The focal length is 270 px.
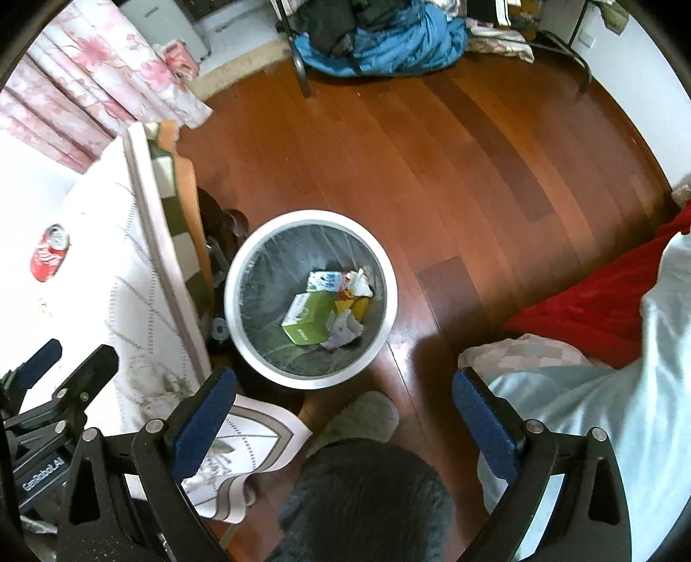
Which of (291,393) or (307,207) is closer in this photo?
(291,393)

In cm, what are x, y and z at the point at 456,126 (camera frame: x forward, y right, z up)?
(64.0, 34.5, 50.8)

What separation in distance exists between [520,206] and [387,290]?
0.544 m

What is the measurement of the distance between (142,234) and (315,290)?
34.0 centimetres

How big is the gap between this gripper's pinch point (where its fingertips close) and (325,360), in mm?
315

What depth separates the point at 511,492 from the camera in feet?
0.135

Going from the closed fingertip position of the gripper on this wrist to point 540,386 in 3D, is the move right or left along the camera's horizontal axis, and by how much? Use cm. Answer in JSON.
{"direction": "right", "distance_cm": 17.3}

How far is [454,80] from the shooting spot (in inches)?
26.31

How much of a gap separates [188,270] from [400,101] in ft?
2.578

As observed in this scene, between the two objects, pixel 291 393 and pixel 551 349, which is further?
pixel 291 393

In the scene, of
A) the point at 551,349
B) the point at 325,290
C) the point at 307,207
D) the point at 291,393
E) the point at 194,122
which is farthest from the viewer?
the point at 194,122

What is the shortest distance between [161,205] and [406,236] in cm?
52.7

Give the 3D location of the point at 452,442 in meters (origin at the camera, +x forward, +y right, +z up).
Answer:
(0.532, 0.264, -0.360)

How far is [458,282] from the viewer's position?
584mm

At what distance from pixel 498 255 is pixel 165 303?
68.5cm

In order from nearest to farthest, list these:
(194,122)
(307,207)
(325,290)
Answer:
(325,290) → (307,207) → (194,122)

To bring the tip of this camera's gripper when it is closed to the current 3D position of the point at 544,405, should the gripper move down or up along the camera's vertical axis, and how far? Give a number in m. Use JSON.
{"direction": "down", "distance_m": 0.052}

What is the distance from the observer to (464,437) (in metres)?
0.529

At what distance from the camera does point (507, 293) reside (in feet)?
1.833

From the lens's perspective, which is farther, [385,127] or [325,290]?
[385,127]

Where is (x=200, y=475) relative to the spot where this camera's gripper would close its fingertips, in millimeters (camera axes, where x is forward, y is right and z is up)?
(79, -157, -161)

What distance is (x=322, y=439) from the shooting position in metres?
0.507

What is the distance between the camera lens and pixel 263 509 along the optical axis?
0.570m

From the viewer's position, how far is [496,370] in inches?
10.63

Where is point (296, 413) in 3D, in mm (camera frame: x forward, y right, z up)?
(587, -112, -287)

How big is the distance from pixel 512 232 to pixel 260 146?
78.7 centimetres

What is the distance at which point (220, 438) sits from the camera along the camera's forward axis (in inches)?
10.41
